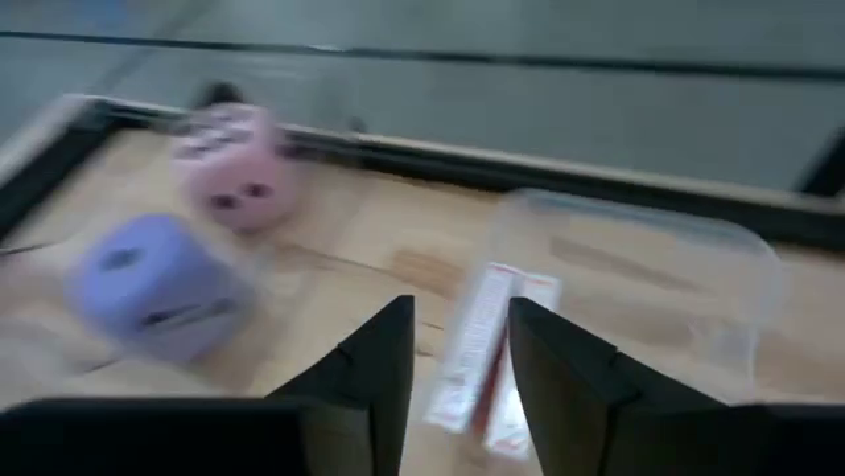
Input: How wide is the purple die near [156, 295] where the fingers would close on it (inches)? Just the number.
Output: 4.1
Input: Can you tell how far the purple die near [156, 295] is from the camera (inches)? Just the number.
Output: 10.6
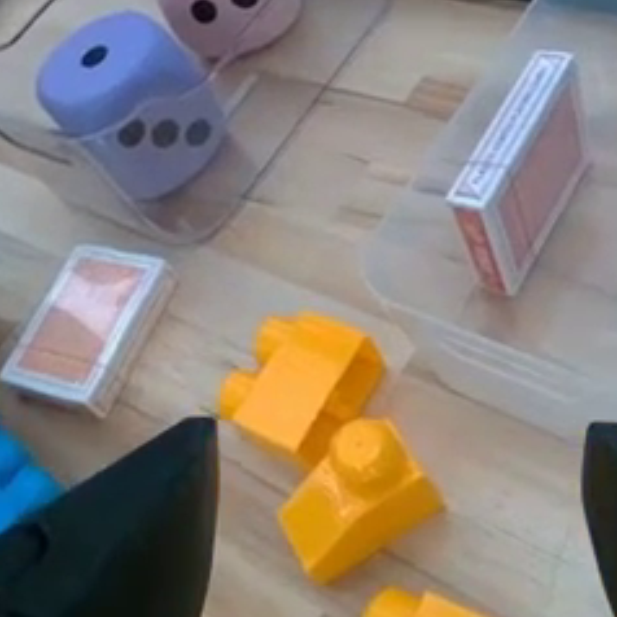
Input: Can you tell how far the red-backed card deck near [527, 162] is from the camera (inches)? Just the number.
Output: 14.4
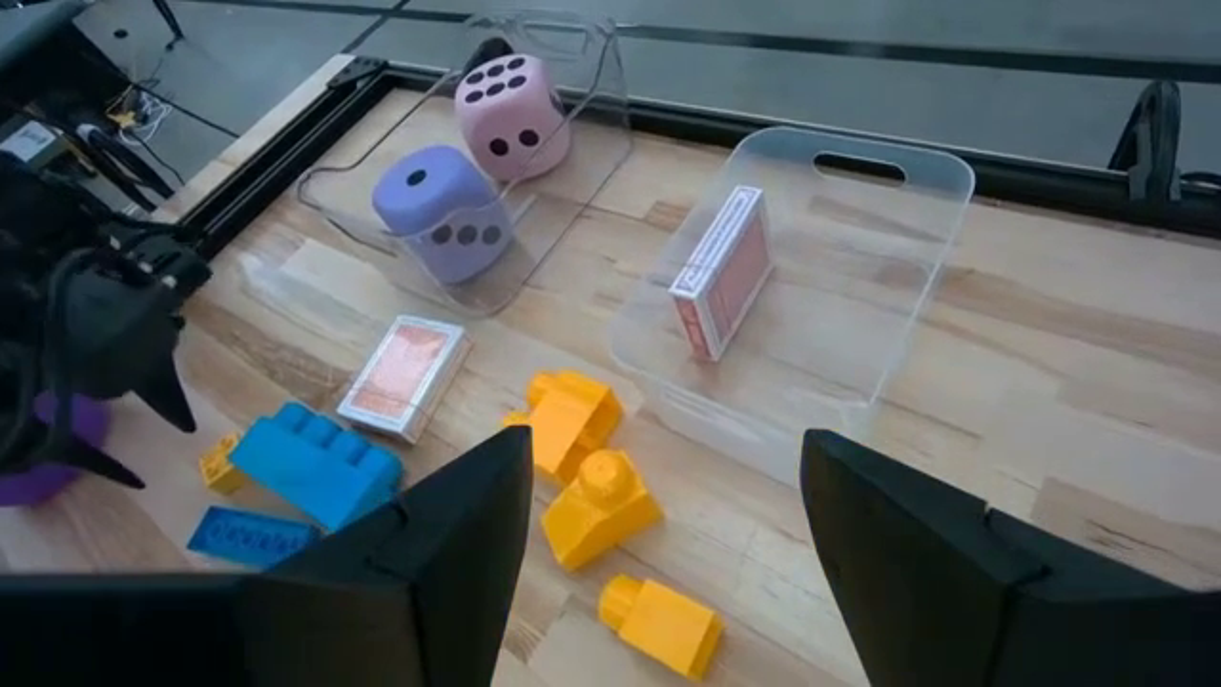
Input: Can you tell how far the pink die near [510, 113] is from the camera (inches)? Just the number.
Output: 20.3
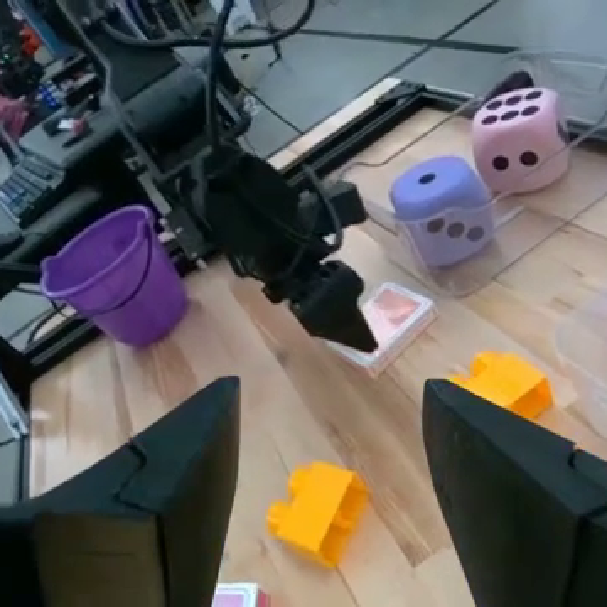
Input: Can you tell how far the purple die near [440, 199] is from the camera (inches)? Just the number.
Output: 20.0
